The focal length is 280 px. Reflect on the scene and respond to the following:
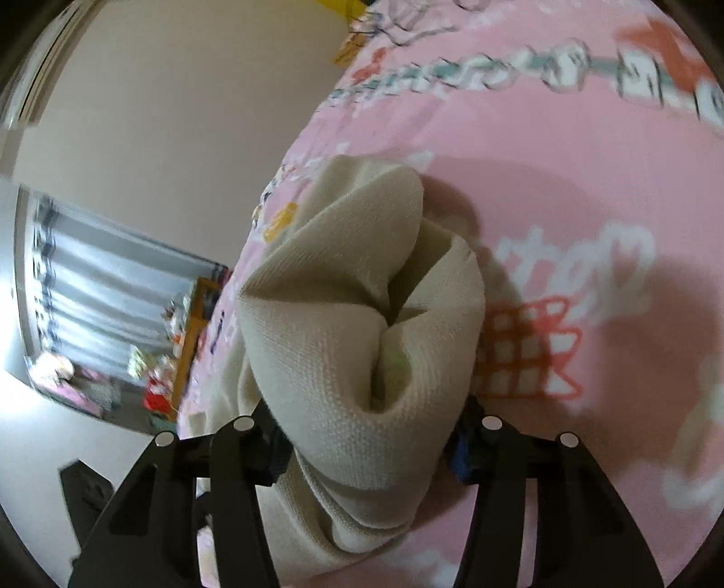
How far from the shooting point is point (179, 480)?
5.5 cm

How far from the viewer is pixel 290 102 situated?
110.5cm

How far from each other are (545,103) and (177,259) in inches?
86.92

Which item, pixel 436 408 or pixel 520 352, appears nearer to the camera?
pixel 436 408

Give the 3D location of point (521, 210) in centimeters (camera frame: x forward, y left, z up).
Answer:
(14.2, -9.3, 5.3)

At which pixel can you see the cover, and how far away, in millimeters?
(588, 181), 110 millimeters

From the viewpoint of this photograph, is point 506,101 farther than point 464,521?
Yes

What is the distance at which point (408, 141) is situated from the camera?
0.26 metres

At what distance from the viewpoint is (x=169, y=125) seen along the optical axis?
0.89 meters

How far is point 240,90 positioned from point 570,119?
4.662 ft

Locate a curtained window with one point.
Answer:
(112, 289)

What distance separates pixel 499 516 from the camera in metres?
0.04

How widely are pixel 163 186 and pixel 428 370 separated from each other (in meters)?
1.53

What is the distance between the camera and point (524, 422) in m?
0.11

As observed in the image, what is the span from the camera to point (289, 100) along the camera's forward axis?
3.598 feet

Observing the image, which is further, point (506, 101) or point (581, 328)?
point (506, 101)

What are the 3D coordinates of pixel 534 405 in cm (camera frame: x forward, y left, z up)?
(10.6, -7.8, -4.9)

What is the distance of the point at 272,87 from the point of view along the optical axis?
101.9 cm

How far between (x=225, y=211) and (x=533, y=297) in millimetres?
1505
